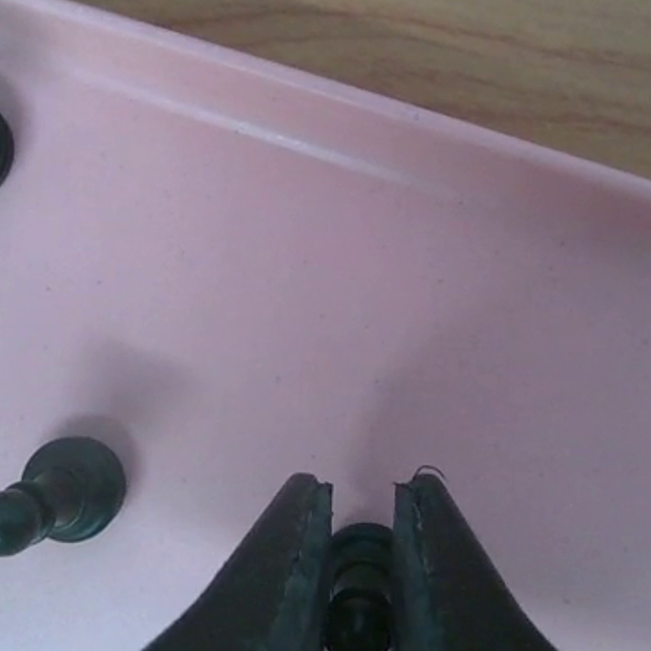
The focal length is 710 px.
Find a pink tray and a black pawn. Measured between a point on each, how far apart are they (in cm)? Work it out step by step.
Pink tray: at (242, 269), depth ≈ 11.0 cm
Black pawn: at (65, 498), depth ≈ 10.0 cm
Gap across the image ≈ 4.0 cm
Depth gap = 11.0 - 10.0 = 1.0 cm
Straight-line distance = sqrt(gap across the image^2 + depth gap^2) = sqrt(4.0^2 + 1.0^2) = 4.1 cm
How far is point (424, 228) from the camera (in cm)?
10.8
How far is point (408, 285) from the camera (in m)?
0.108
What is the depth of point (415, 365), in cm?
10.7
